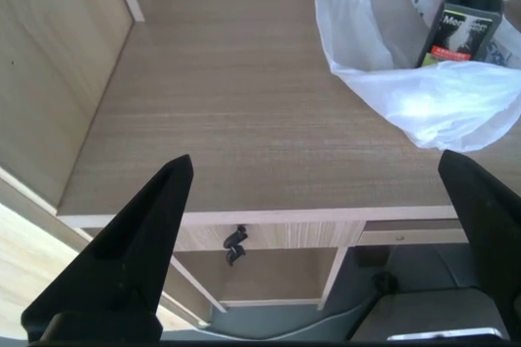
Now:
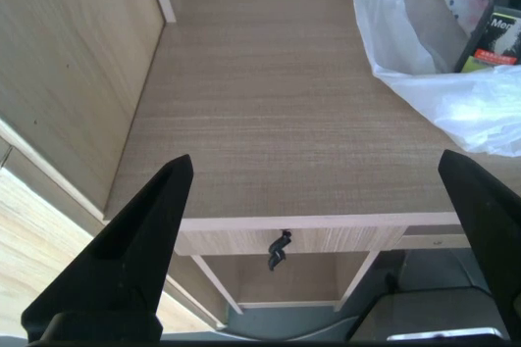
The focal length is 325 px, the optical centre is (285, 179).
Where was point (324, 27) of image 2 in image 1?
[290, 26]
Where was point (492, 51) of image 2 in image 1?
[447, 48]
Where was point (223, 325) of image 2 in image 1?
[206, 324]
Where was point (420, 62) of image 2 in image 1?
[379, 59]
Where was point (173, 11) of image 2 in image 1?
[141, 10]
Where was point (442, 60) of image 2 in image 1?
[405, 57]
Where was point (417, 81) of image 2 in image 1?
[370, 78]
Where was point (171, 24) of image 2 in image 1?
[139, 23]
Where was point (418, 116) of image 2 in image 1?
[376, 112]
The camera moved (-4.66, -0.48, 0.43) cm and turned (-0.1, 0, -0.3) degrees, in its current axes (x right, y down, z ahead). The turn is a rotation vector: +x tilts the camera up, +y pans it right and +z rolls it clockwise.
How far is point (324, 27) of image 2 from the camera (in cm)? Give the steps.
Same point in image 1: (290, 26)
Lens distortion: small
Without the rotation = (290, 26) rotated by (0.1, 0, 0.3) degrees = (291, 25)
Disparity in x = 291 − 324 = -33 px
Pixels from centre = 291 − 285 = 6 px
Depth = (focal length × move right − pixels from centre × move ahead) / disparity = (325 × (-4.66) − 6 × 0.43) / (-33) = (-1514.5 − 2.58) / (-33) = -1517.08 / (-33) = 46.0 cm
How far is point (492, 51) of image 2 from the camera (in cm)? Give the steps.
Same point in image 1: (447, 48)
Lens distortion: small
Without the rotation = (447, 48) rotated by (0.1, 0, 0.3) degrees = (448, 48)
Disparity in x = 448 − 492 = -44 px
Pixels from centre = 448 − 285 = 163 px
Depth = (focal length × move right − pixels from centre × move ahead) / disparity = (325 × (-4.66) − 163 × 0.43) / (-44) = (-1514.5 − 70.09) / (-44) = -1584.59 / (-44) = 36.0 cm
